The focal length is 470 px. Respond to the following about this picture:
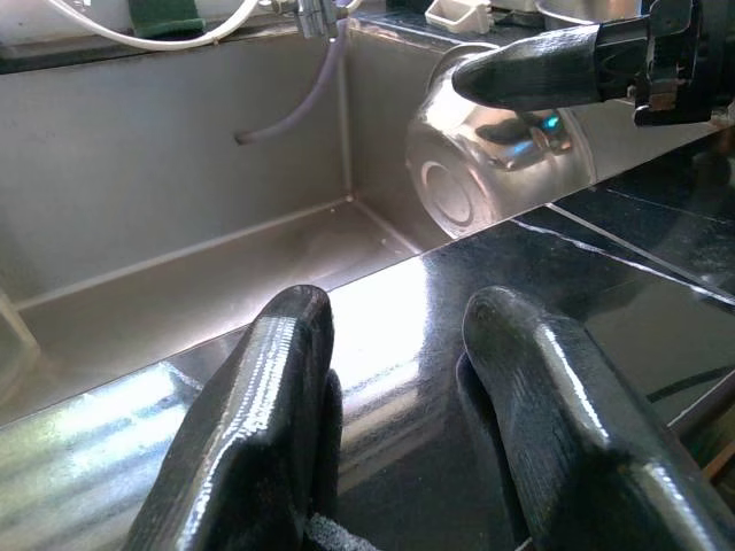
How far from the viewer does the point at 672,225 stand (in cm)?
15.1

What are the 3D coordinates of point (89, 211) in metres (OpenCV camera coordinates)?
(-0.296, -0.066, 0.477)

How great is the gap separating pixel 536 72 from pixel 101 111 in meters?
0.416

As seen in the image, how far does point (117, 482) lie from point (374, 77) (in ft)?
1.579

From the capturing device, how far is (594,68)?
0.174 m

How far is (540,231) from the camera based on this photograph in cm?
14.9

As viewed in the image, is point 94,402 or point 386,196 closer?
point 94,402

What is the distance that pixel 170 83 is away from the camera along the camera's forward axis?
1.497 ft

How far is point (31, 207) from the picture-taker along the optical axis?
0.446m

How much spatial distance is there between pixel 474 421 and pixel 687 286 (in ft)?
0.254

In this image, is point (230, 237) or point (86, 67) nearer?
point (86, 67)

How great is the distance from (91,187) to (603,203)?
0.481 meters

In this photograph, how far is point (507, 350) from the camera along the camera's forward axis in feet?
0.257

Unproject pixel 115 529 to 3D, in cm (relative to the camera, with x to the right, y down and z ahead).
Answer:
(-4.2, 4.2, 7.5)

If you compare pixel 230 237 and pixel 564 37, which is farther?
pixel 230 237

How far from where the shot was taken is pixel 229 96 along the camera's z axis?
0.492m

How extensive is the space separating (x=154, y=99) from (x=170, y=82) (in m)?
0.024

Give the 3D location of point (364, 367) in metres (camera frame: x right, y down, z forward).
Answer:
(-0.002, 0.022, 0.106)

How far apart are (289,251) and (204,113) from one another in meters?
0.182

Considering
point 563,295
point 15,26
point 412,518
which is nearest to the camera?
point 412,518

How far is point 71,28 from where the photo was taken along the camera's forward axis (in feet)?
1.310

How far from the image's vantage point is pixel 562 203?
0.539 ft

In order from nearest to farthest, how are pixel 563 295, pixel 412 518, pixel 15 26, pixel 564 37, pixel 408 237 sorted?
pixel 412 518 → pixel 563 295 → pixel 564 37 → pixel 15 26 → pixel 408 237
